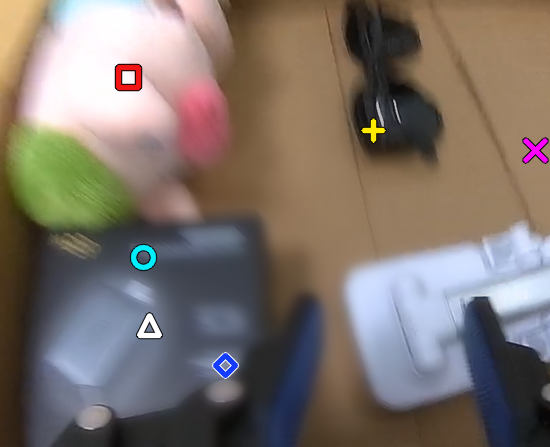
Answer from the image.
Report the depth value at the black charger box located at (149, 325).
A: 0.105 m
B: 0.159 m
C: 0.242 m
B: 0.159 m
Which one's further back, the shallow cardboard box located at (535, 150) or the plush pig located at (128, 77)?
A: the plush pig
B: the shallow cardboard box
B: the shallow cardboard box
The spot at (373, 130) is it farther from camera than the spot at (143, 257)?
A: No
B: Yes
B: Yes
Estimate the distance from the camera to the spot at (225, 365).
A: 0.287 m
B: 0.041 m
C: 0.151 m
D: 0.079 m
C: 0.151 m
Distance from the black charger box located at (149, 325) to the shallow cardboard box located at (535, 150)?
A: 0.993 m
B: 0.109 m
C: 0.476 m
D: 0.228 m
D: 0.228 m
